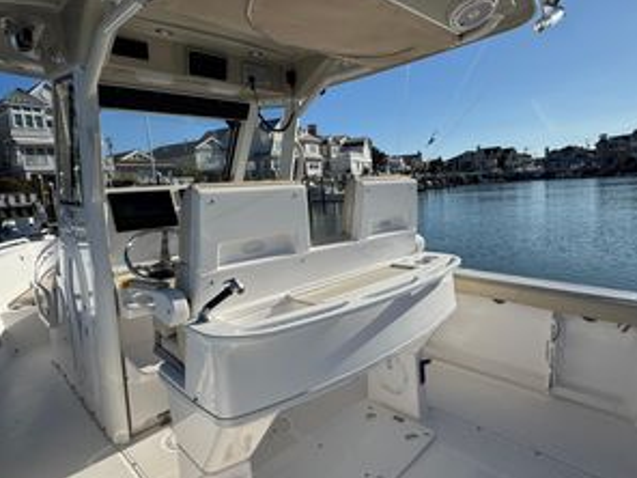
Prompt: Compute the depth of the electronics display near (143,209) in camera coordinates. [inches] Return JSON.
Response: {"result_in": 105.2}

